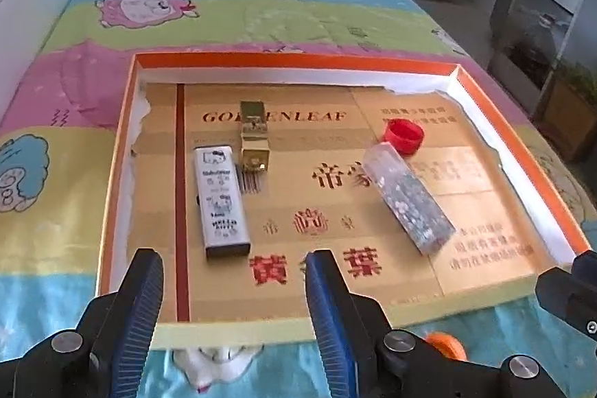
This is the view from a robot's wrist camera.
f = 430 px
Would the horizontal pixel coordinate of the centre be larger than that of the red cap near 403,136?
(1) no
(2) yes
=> (1) no
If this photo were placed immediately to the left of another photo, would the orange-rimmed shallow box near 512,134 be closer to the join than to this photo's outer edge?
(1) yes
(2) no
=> (1) yes
